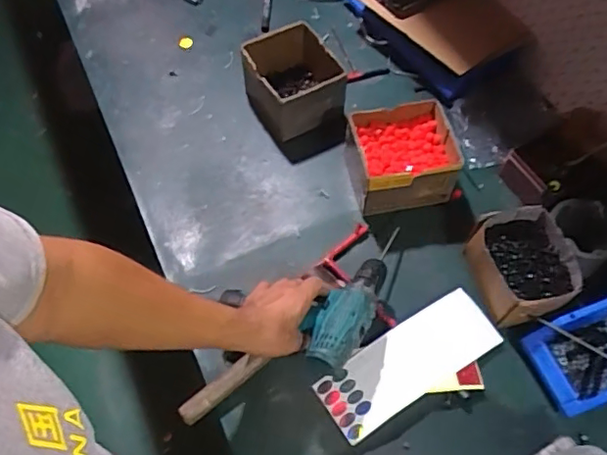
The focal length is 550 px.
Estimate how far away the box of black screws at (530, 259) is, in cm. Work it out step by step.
Edges: (498, 211), (543, 315)
Physical size ≈ 16.1 cm
Size in pixels = √((543 - 498)² + (315 - 211)²) = 113 px
Distance = focal length × physical size / size in pixels = 550 × 16.1 / 113 = 78.4 cm
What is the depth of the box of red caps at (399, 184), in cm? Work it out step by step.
Edges: (347, 168), (460, 149)
Physical size ≈ 18.2 cm
Size in pixels = √((460 - 347)² + (168 - 149)²) = 115 px
Distance = focal length × physical size / size in pixels = 550 × 18.2 / 115 = 87.0 cm
